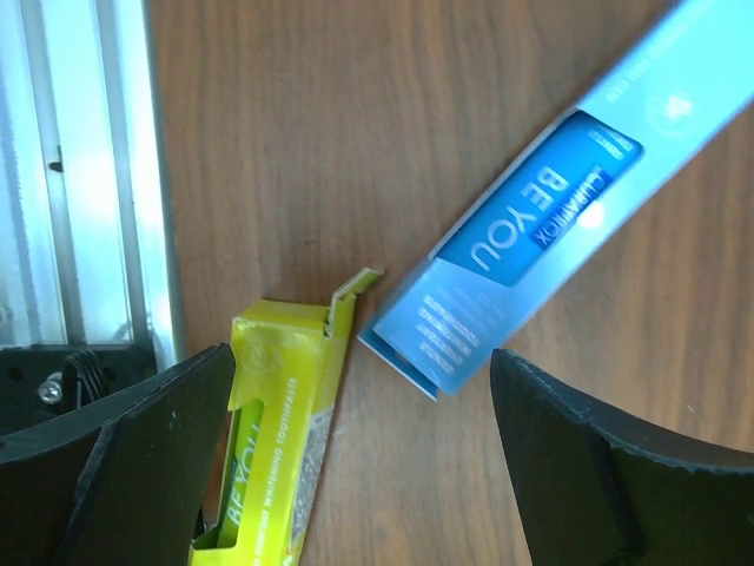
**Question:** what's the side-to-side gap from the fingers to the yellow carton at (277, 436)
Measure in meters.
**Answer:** 0.031 m to the left

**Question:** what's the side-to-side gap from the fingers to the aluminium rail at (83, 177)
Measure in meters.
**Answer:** 0.116 m to the left

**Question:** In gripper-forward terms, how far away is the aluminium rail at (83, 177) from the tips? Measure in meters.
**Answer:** approximately 0.079 m

